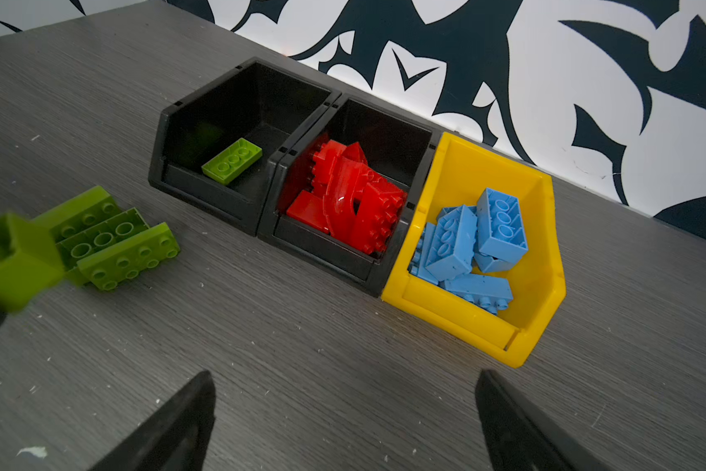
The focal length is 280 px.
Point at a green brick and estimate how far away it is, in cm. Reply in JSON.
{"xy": [116, 265], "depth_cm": 22.1}
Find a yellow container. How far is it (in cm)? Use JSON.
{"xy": [466, 169], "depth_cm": 30.4}
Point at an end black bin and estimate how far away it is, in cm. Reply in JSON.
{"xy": [259, 104], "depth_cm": 36.9}
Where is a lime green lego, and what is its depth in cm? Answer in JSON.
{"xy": [238, 157], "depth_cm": 32.2}
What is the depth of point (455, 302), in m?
0.217
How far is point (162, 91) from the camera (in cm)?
41.4
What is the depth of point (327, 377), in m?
0.218
